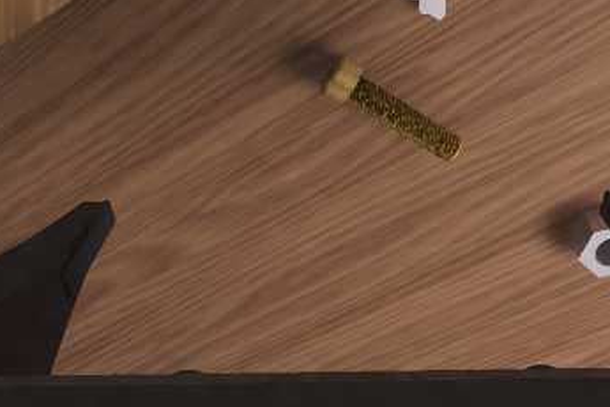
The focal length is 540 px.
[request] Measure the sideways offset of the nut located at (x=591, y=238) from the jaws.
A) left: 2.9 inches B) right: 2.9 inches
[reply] B) right: 2.9 inches
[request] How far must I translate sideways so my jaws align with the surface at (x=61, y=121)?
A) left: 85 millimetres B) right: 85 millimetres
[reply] A) left: 85 millimetres
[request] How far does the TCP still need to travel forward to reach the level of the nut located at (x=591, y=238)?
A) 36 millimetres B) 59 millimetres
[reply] A) 36 millimetres
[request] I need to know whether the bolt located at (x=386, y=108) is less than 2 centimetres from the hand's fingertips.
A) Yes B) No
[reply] B) No
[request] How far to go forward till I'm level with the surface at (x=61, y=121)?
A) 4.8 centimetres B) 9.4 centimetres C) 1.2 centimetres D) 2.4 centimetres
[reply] A) 4.8 centimetres
